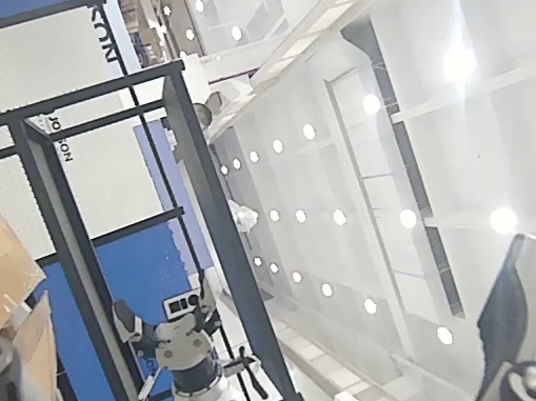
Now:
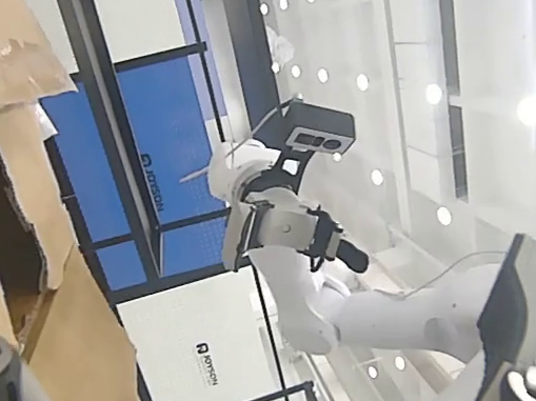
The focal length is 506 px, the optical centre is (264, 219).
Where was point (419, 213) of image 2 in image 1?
[419, 336]
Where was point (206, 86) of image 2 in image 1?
[187, 245]
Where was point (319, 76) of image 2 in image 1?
[297, 217]
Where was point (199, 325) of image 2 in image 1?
out of view
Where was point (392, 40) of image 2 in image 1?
[359, 175]
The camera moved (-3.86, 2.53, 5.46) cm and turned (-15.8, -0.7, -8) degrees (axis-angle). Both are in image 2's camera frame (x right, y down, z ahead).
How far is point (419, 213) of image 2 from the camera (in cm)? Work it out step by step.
Match in image 1: (419, 336)
Lens distortion: small
With the camera's turn undone = (419, 336) rotated by (15.8, 0.7, 8) degrees = (413, 215)
Shift in x = 413 − 419 = -6 px, too small to triangulate
Estimated depth ≈ 609.1 cm
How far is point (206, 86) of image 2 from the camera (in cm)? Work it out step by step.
Match in image 1: (187, 245)
Lens distortion: small
With the camera's turn undone = (187, 245) rotated by (15.8, 0.7, 8) degrees = (198, 93)
Shift in x = 198 − 206 = -8 px, too small to triangulate
Estimated depth ≈ 325.2 cm
